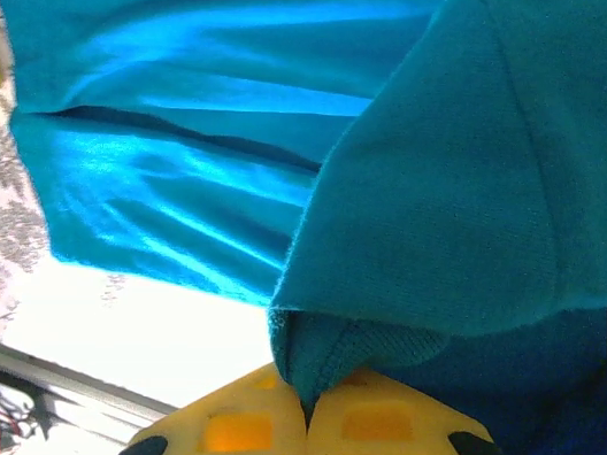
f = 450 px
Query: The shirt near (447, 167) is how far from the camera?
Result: 9.1 cm or so.
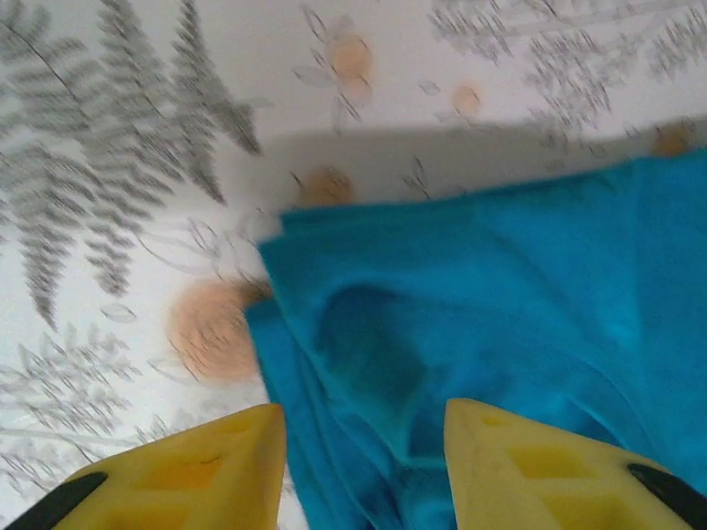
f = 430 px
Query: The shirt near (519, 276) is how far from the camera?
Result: 14.1 cm or so.
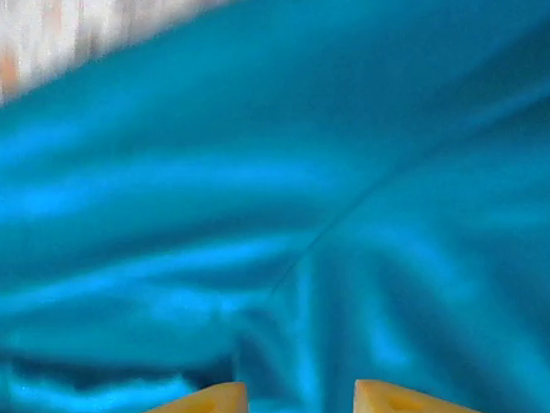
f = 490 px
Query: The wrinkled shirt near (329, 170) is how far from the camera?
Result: 17.3 cm or so.
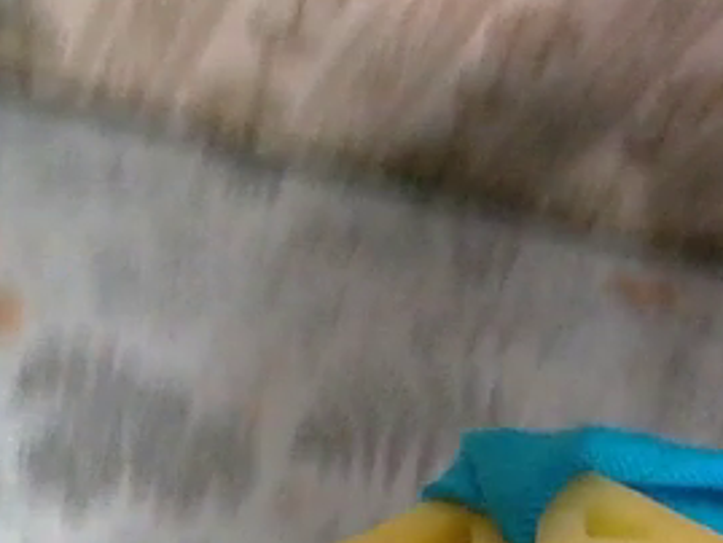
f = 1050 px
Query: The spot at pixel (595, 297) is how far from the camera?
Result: 78.1 cm or so.
